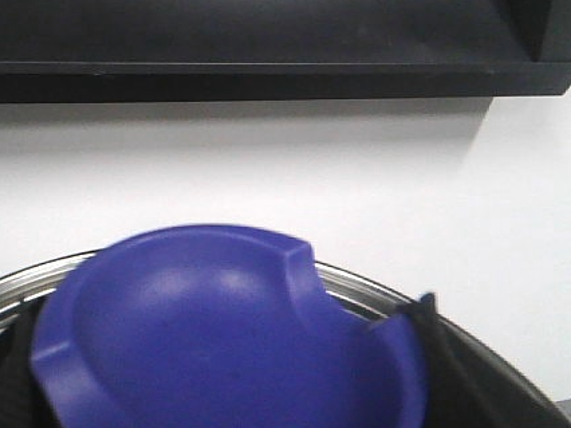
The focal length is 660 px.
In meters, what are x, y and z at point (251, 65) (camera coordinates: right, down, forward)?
(-0.019, -0.085, 0.371)

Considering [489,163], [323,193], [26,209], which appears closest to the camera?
[26,209]

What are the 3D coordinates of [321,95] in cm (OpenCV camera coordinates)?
(2.2, -7.2, 40.0)

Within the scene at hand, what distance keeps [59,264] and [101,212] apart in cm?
23.9

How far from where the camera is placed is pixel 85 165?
0.42 metres

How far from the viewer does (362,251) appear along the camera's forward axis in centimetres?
52.5

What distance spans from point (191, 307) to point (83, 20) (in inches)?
10.84

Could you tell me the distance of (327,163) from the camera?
19.31 inches

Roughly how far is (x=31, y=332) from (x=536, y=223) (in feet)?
1.78

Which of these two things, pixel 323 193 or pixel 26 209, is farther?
pixel 323 193

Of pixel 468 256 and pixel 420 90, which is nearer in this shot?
pixel 420 90

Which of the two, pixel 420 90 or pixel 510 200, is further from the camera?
pixel 510 200

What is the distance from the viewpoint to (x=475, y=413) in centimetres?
8.6

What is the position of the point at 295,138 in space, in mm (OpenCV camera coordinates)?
(7, -54, 474)

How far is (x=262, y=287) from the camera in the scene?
0.12 m

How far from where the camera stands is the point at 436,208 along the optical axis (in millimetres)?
539

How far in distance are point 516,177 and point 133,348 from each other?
1.647ft

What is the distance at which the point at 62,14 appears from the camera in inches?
13.44

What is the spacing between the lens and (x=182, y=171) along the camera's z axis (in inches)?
17.62

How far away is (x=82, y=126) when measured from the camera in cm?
41.1

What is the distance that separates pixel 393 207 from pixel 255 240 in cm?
41.1

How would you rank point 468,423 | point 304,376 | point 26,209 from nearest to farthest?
point 468,423, point 304,376, point 26,209

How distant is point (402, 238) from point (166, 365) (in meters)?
0.44
